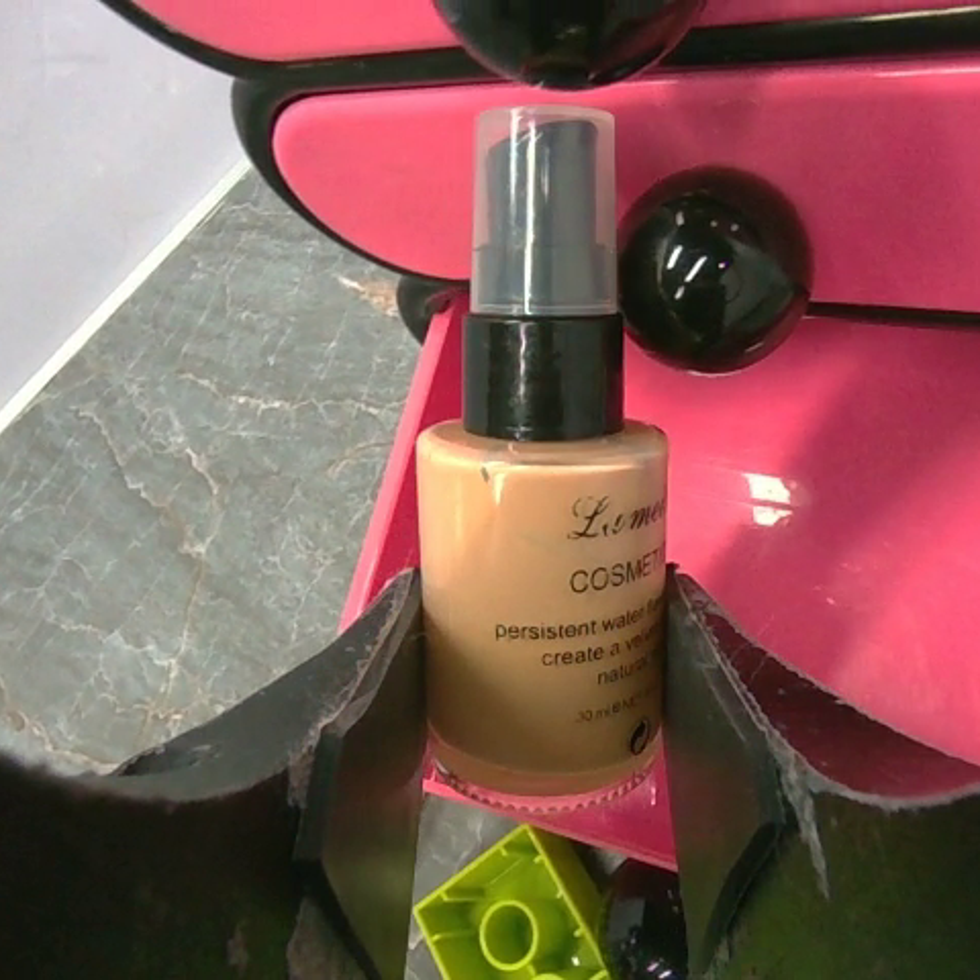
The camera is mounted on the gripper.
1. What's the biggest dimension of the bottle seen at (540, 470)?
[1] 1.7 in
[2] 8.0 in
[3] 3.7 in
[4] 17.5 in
3
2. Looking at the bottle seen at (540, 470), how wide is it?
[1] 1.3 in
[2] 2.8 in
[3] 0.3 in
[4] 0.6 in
1
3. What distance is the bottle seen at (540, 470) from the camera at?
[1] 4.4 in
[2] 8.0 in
1
